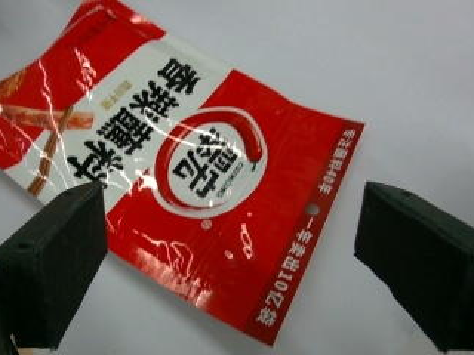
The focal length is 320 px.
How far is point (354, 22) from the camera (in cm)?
27.7
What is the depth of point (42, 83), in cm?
19.0
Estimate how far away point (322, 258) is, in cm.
18.3
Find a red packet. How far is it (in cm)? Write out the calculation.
Location: (126, 113)
Opposite edges: (5, 79), (317, 235)
Size in pixels = √((317 − 5)² + (235 − 79)²) = 349 px
Real size ≈ 19.7 cm
Distance from the camera = focal length × real size ÷ size in pixels = 320 × 19.7 ÷ 349 = 18.1 cm
